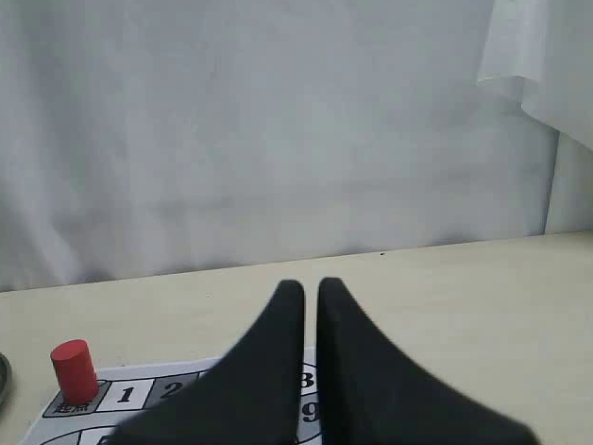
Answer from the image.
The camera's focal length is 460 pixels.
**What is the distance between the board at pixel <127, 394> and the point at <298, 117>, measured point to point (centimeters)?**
I get 42.0 centimeters.

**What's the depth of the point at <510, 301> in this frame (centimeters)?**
58.1 centimeters.

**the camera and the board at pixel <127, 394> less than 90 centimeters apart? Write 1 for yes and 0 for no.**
1

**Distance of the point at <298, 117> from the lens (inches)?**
It's roughly 26.7 inches from the lens.

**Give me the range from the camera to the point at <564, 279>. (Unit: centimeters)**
About 62.0 centimeters.

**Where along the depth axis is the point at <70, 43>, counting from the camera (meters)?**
I'd say 0.629 meters.

